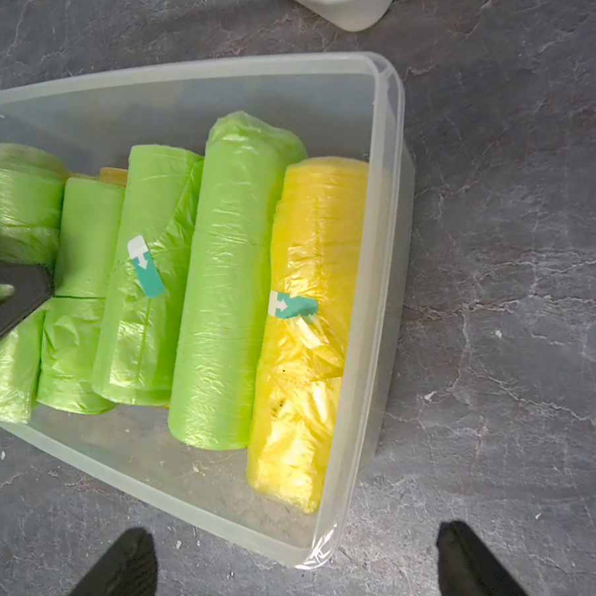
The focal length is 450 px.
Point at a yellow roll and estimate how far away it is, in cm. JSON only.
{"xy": [316, 233], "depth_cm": 18.2}
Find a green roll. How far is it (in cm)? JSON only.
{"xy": [250, 153], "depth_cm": 19.7}
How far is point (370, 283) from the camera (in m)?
0.17
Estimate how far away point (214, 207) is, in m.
0.20
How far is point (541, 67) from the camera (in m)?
0.23
